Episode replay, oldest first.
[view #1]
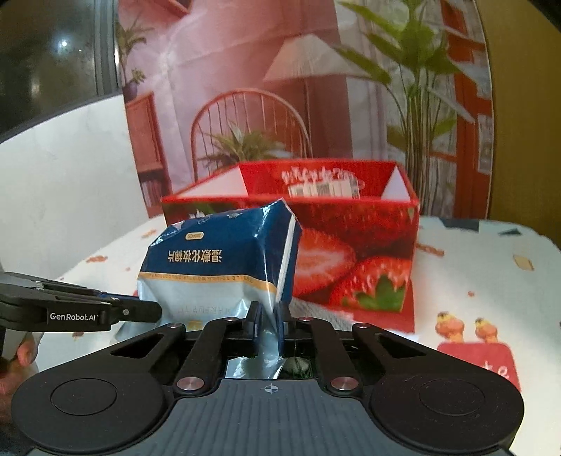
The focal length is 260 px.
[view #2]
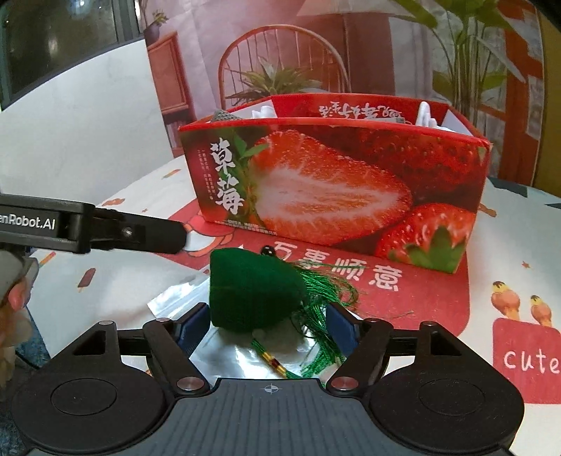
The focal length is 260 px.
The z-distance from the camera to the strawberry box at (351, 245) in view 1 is 0.259 m.
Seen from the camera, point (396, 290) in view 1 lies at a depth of 0.264 m.
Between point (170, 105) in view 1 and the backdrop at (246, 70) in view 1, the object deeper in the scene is point (170, 105) in view 1.
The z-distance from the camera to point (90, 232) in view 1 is 1.090 m.
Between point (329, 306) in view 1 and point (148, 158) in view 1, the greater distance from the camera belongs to point (148, 158) in view 1.
